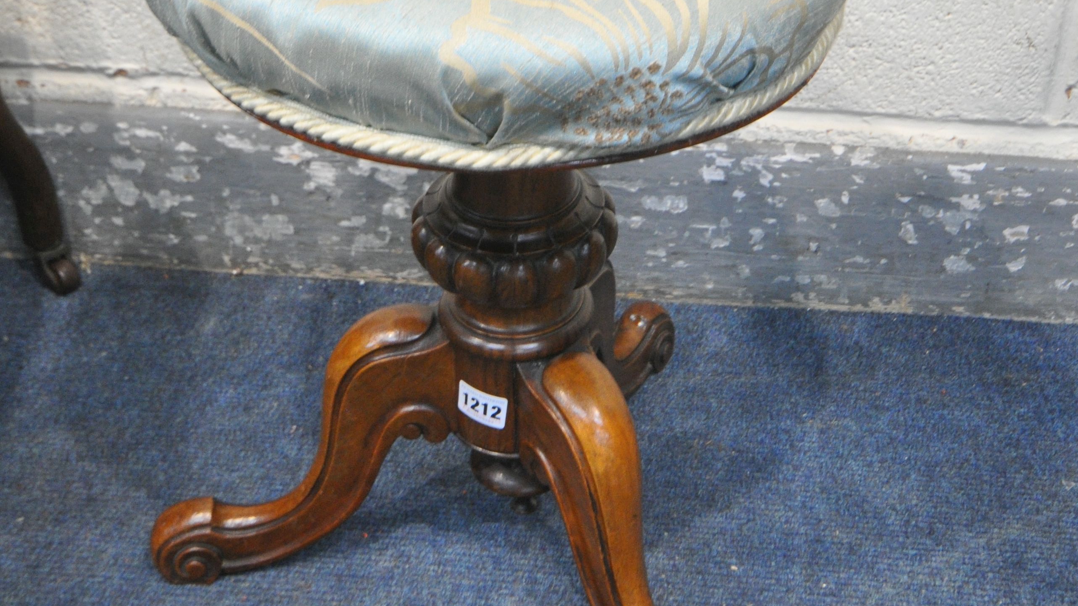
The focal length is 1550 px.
Prompt: How far does the camera sit from the white rope trim, in cm? Return JSON.
Response: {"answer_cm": 68.4}

Prompt: I'm curious how long the gadrooned carving on column is. Give it in cm. Return JSON.
Response: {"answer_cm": 11.1}

